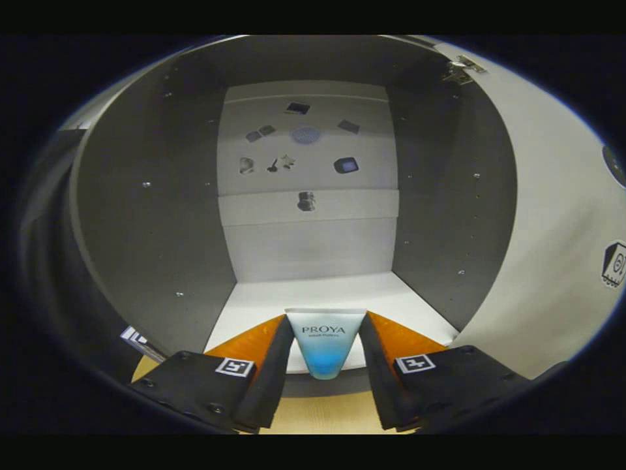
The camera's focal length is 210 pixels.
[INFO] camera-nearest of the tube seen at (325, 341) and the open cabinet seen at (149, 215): The tube
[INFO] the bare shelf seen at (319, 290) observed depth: 0.426 m
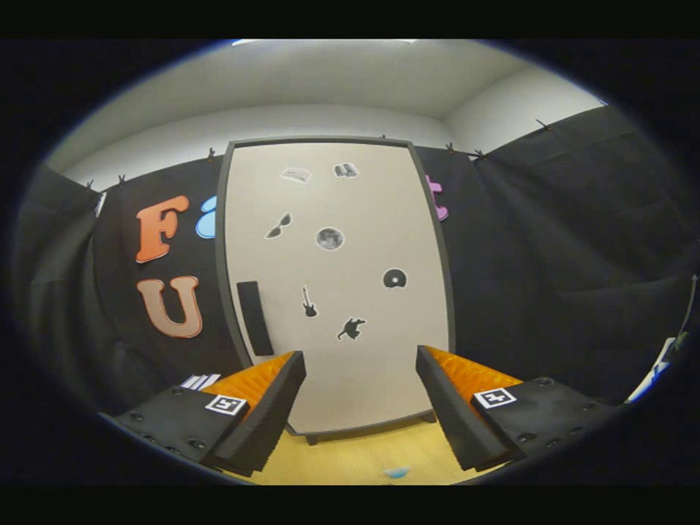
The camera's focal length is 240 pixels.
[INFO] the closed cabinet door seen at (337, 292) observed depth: 0.372 m
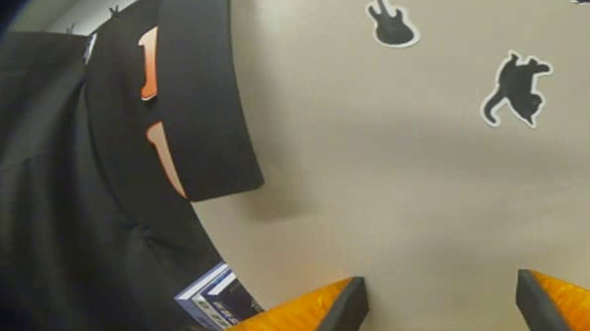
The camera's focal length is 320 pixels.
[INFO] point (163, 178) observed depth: 0.901 m
